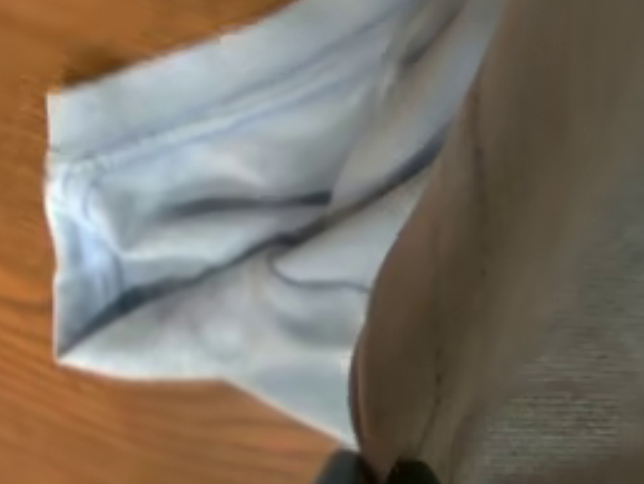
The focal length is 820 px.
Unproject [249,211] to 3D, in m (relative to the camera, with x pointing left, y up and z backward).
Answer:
(0.019, 0.008, -0.218)

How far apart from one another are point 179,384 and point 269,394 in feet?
0.17

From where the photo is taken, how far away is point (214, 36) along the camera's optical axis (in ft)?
0.67

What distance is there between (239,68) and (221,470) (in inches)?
5.73

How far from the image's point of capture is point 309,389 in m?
0.22

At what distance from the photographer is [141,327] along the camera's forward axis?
0.23 meters

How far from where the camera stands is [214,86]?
0.687ft

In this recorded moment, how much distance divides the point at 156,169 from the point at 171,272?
0.03m

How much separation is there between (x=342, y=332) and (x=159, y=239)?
0.199ft

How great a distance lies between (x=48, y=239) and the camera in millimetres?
260

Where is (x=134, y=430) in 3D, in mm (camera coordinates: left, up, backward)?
(64, -65, -291)

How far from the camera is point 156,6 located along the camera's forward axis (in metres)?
0.21

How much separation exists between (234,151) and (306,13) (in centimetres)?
4.2

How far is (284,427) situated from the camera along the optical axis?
264mm

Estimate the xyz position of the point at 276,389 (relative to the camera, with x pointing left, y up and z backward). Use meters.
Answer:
(0.012, -0.041, -0.228)

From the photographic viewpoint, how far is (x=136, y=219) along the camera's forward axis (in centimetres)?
23.0

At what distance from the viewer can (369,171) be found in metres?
0.19

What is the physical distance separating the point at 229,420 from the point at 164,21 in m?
0.13
